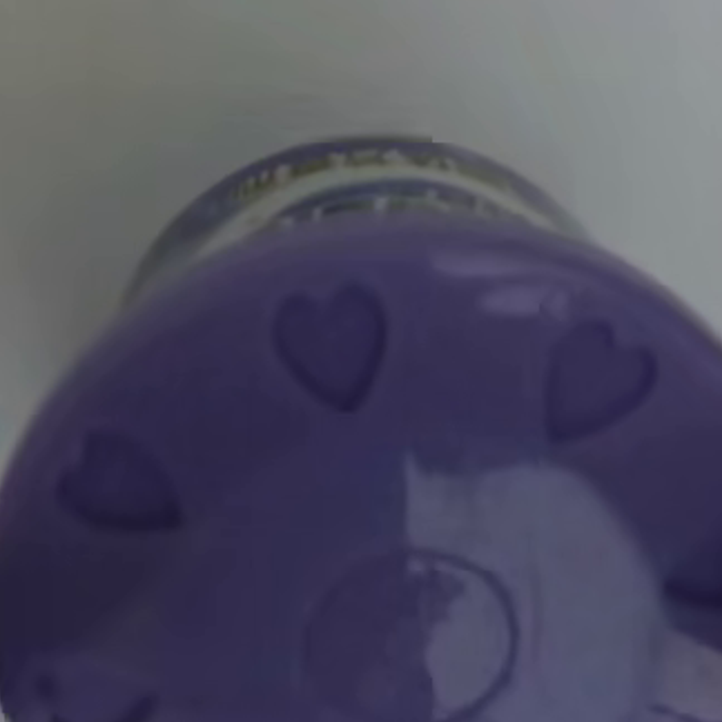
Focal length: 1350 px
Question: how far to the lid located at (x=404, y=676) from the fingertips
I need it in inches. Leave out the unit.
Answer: 0.5

